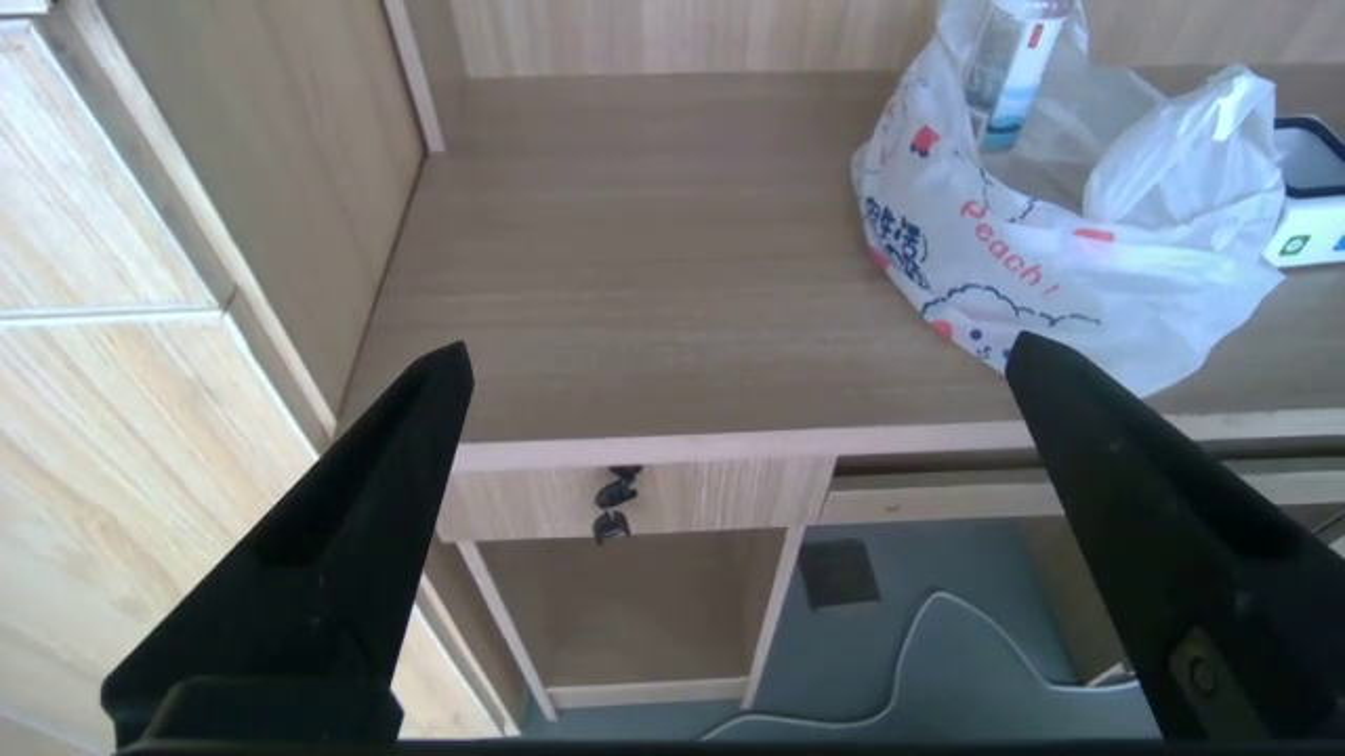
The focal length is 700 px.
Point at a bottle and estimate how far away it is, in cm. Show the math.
Pixel: (1001, 95)
Edge pixels: (976, 53), (1040, 79)
Apparent span = √((1040 - 976)² + (79 - 53)²) = 69 px
True span ≈ 5.1 cm
Depth = focal length × true span / apparent span = 700 × 5.1 / 69 = 51.7 cm
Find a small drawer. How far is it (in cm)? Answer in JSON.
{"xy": [740, 494], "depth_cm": 50.1}
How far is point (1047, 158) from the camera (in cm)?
54.7
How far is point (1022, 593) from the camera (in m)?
1.098
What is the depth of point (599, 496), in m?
0.463
